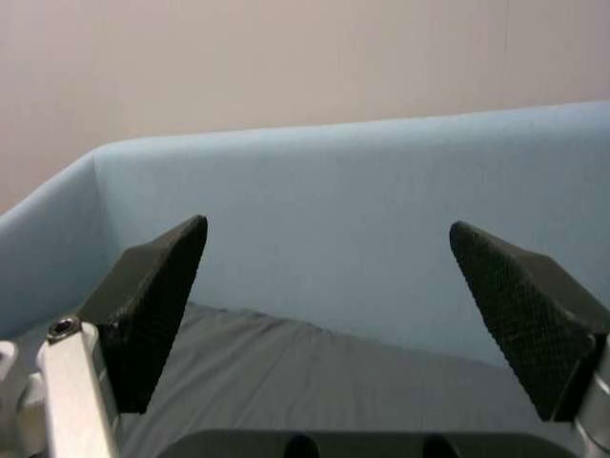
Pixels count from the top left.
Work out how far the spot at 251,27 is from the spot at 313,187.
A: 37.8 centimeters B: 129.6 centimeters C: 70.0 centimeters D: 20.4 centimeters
A
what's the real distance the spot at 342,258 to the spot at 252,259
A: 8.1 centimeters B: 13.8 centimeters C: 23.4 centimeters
C
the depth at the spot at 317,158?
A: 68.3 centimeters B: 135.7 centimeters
A
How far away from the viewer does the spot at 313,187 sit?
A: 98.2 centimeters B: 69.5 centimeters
B
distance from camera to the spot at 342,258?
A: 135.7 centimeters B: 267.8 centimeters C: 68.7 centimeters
C
